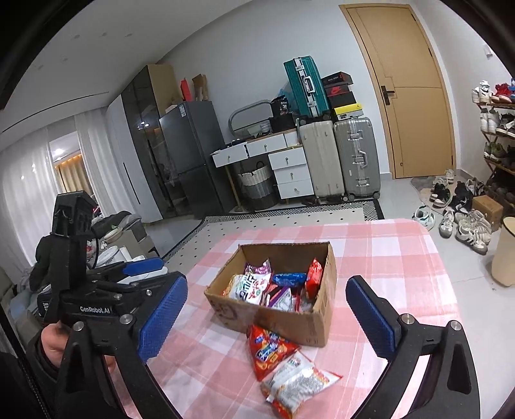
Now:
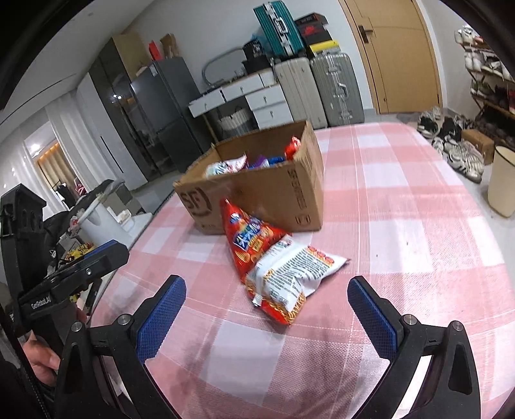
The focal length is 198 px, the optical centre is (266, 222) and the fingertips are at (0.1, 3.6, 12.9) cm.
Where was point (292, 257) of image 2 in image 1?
[299, 375]
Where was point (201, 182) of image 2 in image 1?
[231, 302]
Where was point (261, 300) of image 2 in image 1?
[273, 399]
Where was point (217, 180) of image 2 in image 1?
[246, 306]
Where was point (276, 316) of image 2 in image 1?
[282, 413]
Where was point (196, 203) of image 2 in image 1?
[224, 310]
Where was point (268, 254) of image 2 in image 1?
[282, 371]
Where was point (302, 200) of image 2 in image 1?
[313, 332]
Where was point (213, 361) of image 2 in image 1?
out of view
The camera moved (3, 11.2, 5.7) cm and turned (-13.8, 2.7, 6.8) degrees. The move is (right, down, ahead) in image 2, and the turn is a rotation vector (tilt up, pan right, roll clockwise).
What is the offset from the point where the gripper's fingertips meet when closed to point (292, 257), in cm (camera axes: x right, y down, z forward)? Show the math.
Same point in image 1: (299, 375)
Lens distortion: too large to triangulate
Estimated depth ≈ 19.8 cm
Right of the camera = (x - centre x) * depth / focal length = (292 - 266) * 19.8 / 198 = 2.6 cm
Down from the camera = (y - centre y) * depth / focal length = (257 - 222) * 19.8 / 198 = 3.5 cm
From the fingertips = (right, down, depth) - fingertips = (2.6, 3.5, 19.8) - (0.1, 3.6, 12.9) = (2.5, -0.1, 6.9) cm
Between the fingers? no
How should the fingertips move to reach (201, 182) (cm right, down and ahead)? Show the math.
Same point in image 1: (231, 302)
Lens distortion: too large to triangulate
Estimated depth ≈ 25.1 cm
Right of the camera ≈ -8.7 cm
Down from the camera ≈ -5.3 cm
From the fingertips = (right, down, depth) - fingertips = (-8.7, -5.3, 25.1) - (0.1, 3.6, 12.9) = (-8.8, -8.9, 12.2) cm
Between the fingers? no
